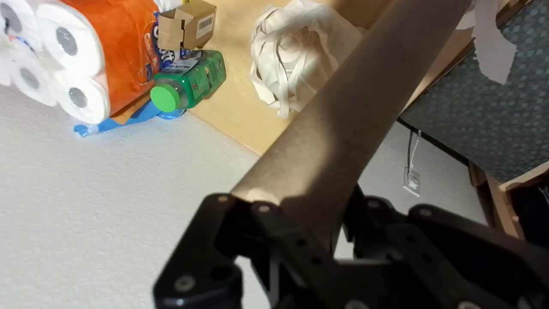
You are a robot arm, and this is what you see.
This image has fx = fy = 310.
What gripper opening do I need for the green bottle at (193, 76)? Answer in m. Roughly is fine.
It's about 0.11m across.
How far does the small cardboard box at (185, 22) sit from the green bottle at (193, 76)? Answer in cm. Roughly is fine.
~10cm
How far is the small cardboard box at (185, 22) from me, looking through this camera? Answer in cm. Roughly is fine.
The small cardboard box at (185, 22) sits about 62cm away.
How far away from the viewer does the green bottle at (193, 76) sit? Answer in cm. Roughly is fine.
I'd estimate 66cm.
